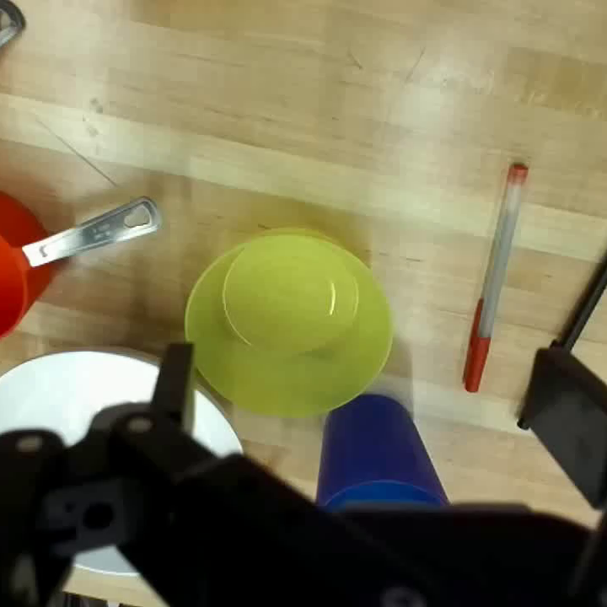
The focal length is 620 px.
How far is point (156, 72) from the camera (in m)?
0.348
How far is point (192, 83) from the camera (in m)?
0.348
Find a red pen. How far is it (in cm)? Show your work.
Position in the image: (498, 270)
Endpoints: (468, 392), (520, 162)
Apparent size = √((520 - 468)² + (392 - 162)²) = 236 px
Real size ≈ 15.3 cm
Depth = focal length × real size / apparent size = 620 × 15.3 / 236 = 40.2 cm
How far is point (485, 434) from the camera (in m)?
0.433
